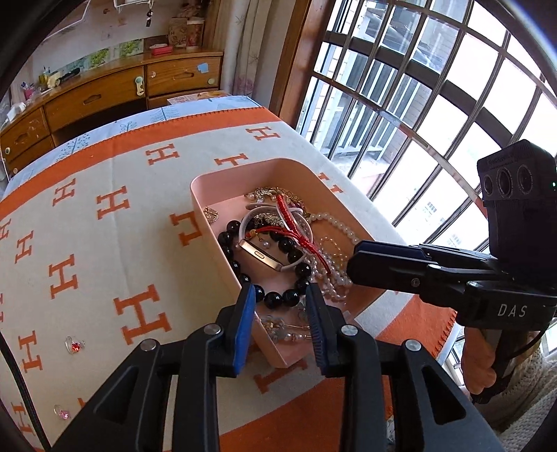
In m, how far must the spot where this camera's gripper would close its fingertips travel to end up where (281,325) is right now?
0.05

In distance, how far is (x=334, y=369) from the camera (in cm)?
6.3

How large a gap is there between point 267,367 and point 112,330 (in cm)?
13.7

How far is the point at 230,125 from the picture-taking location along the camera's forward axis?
1.126 ft

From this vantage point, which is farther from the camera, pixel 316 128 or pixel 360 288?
pixel 316 128

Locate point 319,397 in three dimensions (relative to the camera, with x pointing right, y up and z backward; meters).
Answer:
(0.035, -0.133, -0.138)

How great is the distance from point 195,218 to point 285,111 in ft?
2.51

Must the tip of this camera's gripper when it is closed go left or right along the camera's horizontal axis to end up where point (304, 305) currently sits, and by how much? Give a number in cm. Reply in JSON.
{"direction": "right", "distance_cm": 2.5}

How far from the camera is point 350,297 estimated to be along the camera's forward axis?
0.19 m

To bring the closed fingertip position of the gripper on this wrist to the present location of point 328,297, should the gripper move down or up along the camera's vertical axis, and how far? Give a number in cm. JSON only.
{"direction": "down", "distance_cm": 2.2}

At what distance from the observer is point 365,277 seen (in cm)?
11.1

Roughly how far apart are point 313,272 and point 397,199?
0.53 m

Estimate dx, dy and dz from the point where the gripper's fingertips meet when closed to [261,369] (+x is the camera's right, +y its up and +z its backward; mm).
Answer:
(-12, -71, -16)

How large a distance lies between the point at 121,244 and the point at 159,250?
1.82 inches

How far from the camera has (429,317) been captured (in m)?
0.20

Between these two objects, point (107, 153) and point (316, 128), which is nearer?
point (107, 153)

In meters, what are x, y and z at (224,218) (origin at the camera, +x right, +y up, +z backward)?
(-0.055, 0.019, -0.220)

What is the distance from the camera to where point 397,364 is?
0.06 meters

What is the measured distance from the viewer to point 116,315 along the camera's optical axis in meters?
0.14

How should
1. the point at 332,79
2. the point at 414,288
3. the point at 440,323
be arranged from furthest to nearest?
the point at 332,79 → the point at 440,323 → the point at 414,288

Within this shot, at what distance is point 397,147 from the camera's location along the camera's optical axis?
56.2 cm

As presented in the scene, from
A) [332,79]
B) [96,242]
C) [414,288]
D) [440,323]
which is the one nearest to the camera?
[414,288]

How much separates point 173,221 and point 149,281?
2.79 inches

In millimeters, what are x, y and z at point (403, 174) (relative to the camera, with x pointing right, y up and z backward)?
(369, 180, -525)

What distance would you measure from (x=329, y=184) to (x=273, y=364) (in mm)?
244

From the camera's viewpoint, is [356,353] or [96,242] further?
[96,242]

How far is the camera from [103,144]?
261mm
